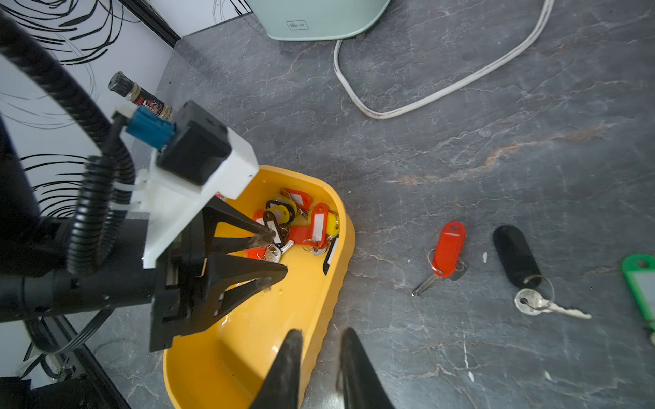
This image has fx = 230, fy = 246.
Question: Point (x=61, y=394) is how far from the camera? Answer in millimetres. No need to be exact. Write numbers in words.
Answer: three hundred fifty-nine millimetres

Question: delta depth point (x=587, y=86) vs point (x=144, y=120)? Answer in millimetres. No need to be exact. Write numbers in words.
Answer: ninety-one millimetres

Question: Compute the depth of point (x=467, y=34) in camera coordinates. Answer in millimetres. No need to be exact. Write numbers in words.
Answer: two hundred sixty-three millimetres

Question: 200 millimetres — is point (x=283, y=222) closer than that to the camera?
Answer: no

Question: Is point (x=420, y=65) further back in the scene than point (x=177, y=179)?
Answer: yes

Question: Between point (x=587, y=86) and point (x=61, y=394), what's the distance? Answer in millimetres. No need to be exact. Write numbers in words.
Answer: seven hundred fifty-nine millimetres

